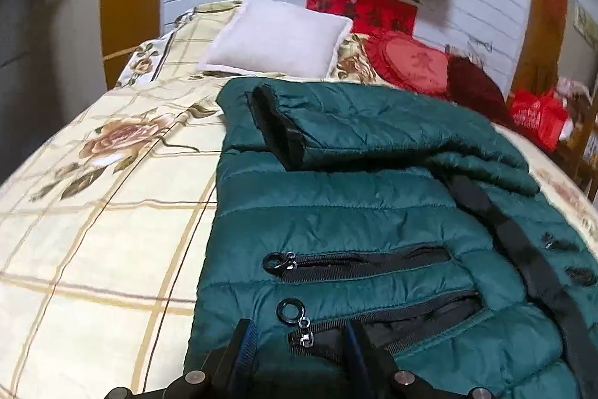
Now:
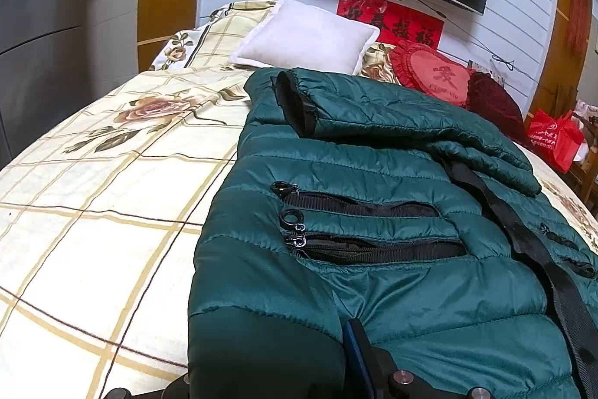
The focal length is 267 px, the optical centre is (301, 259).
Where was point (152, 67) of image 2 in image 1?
[119, 84]
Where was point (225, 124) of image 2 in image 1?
[198, 151]
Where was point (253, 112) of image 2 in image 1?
[229, 138]
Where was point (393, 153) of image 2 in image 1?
[392, 177]
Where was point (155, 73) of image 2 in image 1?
[121, 91]
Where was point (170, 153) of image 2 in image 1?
[140, 199]
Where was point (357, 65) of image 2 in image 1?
[332, 60]
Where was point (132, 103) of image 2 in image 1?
[98, 130]
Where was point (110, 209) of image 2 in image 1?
[83, 282]
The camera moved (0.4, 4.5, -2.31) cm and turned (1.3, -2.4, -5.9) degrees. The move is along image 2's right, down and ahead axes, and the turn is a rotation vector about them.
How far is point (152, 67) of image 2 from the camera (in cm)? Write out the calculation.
Same point in image 1: (119, 84)
Lens distortion: too large to triangulate
Depth ≈ 63.1 cm
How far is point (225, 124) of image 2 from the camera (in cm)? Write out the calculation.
Same point in image 1: (198, 151)
Lens distortion: too large to triangulate
Depth ≈ 29.4 cm
